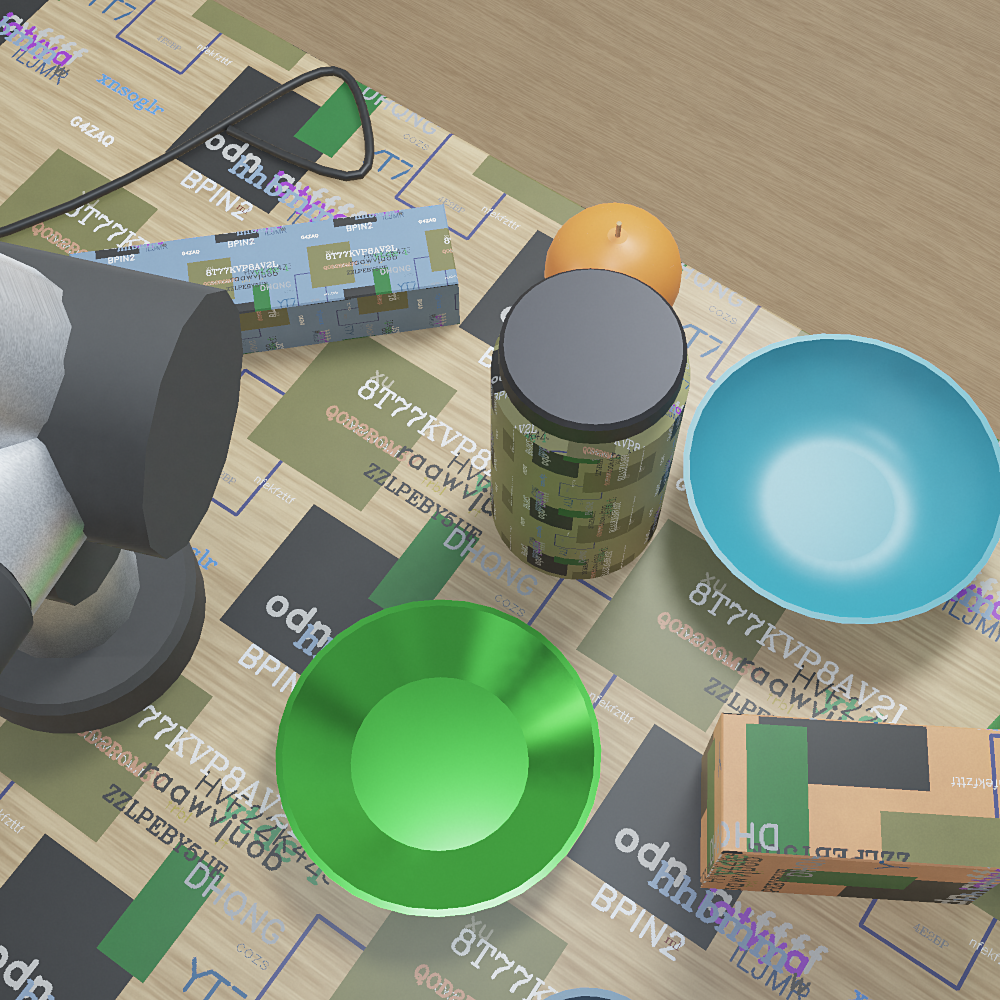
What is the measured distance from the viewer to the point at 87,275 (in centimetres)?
49.8

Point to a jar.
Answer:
[585,420]

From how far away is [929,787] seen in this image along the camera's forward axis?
63.4 cm

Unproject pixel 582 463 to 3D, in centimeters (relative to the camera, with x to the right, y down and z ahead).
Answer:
(3.3, -1.5, 63.1)

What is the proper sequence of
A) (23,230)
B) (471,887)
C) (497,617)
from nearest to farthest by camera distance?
1. (471,887)
2. (497,617)
3. (23,230)

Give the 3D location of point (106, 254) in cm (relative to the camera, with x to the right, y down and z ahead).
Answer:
(-19.7, -12.3, 78.0)

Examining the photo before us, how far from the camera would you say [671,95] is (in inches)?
67.53

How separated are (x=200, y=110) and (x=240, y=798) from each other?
1.286ft

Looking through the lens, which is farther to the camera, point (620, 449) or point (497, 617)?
point (497, 617)

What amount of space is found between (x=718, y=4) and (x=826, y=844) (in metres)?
1.35

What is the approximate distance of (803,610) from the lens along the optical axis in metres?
0.70

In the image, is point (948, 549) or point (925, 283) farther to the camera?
point (925, 283)

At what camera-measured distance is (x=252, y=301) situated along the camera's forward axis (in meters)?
0.77

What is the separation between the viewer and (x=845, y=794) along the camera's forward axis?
0.63 m

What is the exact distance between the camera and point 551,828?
2.236ft

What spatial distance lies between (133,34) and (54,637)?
15.52 inches

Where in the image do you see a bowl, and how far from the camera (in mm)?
(844, 478), 768 mm

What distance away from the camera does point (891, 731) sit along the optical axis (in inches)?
25.36

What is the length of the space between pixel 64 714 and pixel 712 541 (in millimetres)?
301
